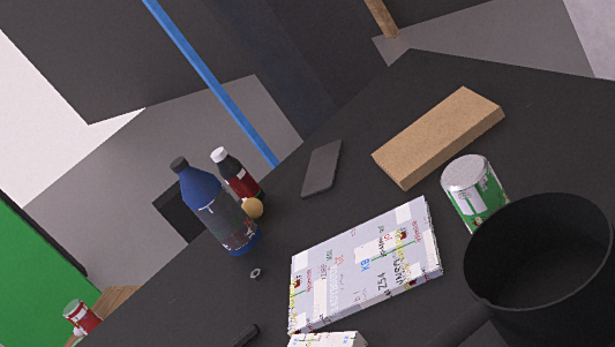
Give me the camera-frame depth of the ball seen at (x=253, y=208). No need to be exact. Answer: 127 cm
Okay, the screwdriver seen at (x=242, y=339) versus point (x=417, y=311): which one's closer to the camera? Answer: Point (x=417, y=311)
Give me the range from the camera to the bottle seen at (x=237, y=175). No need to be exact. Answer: 130 cm
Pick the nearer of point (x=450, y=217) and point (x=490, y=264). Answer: Point (x=490, y=264)
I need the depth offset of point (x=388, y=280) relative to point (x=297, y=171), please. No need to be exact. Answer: -41 cm
